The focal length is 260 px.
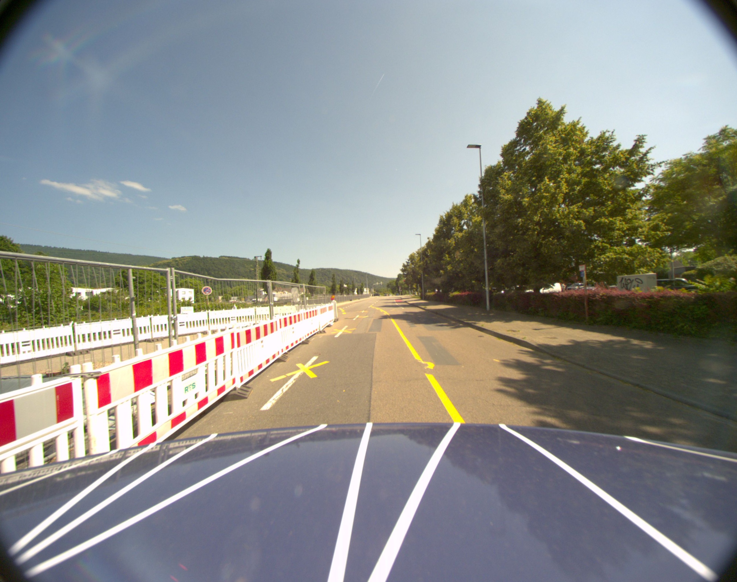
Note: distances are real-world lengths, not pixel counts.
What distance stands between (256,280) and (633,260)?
48.7m

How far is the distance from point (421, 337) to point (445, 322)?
4.48 m

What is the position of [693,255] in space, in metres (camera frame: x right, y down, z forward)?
(25.63, -3.06, 20.48)

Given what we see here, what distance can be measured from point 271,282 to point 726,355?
24.8m

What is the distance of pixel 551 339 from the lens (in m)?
7.83

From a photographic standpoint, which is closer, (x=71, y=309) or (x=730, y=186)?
(x=71, y=309)

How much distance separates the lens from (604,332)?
7.97 m

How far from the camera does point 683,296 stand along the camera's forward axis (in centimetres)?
648

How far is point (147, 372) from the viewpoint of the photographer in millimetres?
2533

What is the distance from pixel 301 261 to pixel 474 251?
2082 centimetres

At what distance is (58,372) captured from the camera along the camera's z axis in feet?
24.3

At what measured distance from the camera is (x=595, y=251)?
12.0 meters

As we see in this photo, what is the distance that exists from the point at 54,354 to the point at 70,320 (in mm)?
7329

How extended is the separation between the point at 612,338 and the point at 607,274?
5847 mm

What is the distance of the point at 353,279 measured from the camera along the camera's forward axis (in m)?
73.2

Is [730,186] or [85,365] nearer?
[85,365]

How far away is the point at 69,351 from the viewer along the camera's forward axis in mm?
9098

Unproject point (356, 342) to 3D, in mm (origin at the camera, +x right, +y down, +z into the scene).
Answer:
(-470, 1656, 8775)

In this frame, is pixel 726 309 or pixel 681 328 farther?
pixel 681 328

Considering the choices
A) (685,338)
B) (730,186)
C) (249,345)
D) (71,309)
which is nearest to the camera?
(249,345)

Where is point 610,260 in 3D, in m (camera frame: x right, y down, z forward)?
(10.19, -1.40, 10.95)

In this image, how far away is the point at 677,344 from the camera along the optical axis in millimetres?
6176

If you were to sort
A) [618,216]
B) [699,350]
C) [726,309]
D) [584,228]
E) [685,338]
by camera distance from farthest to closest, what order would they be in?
[618,216]
[584,228]
[685,338]
[699,350]
[726,309]
